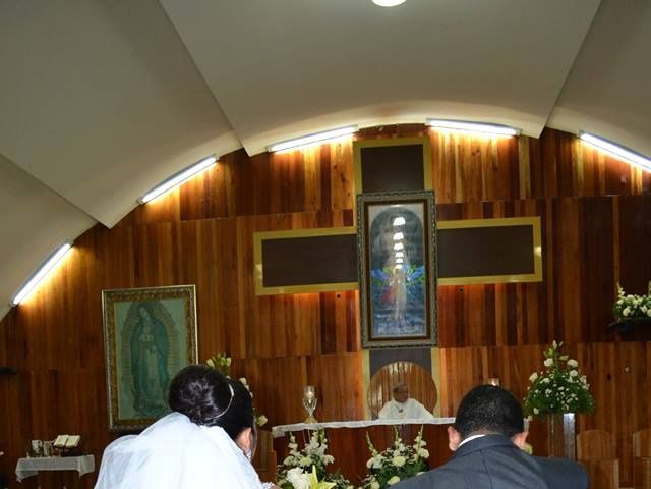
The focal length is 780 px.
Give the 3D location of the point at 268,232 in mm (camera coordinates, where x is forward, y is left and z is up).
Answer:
(8992, 663, 135)

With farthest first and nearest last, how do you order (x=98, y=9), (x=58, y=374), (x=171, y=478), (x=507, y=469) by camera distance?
1. (x=58, y=374)
2. (x=98, y=9)
3. (x=171, y=478)
4. (x=507, y=469)

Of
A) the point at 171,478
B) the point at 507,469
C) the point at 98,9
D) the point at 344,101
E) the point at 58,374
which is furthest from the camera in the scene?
the point at 58,374

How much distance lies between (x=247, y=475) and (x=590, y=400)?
200 inches

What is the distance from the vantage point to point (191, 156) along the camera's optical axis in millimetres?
8703

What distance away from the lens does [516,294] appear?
8820 mm

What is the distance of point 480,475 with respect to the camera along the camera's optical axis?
1.97m

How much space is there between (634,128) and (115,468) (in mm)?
6677

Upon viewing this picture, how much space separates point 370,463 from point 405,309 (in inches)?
162

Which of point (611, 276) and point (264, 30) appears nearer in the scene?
point (264, 30)

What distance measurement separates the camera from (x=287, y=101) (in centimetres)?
751

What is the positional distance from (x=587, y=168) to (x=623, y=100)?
1781 millimetres

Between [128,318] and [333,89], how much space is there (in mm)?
3790

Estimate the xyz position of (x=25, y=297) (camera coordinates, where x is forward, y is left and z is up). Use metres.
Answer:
(9.40, 3.61, -0.64)

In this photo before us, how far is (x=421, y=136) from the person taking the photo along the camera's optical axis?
889 centimetres

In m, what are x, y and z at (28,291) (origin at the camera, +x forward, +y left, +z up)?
(9.38, 3.57, -0.57)

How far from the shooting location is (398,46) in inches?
254

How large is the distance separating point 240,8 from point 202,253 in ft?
14.0

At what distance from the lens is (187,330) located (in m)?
9.07

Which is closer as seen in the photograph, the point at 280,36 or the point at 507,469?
the point at 507,469

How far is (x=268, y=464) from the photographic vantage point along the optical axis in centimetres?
792

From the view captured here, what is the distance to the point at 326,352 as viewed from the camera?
898cm

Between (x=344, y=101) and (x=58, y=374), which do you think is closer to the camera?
(x=344, y=101)
